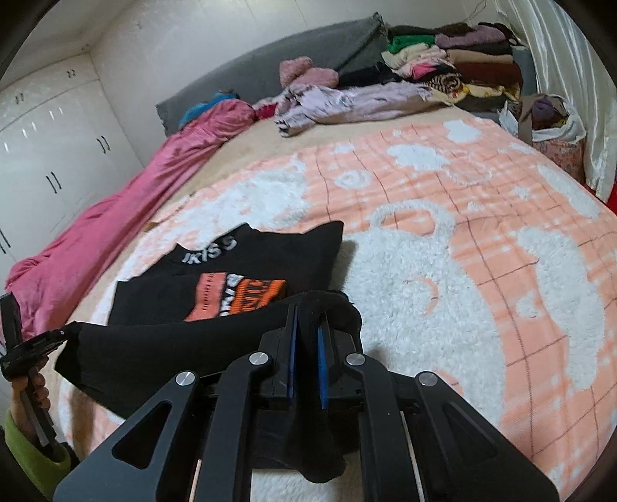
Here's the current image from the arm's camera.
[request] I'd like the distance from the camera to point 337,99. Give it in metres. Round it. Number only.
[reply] 0.77
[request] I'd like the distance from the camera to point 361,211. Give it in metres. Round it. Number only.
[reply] 0.29
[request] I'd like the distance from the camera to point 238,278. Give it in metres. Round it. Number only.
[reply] 0.24
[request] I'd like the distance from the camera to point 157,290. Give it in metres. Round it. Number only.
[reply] 0.28
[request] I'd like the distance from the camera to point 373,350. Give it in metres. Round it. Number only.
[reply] 0.16
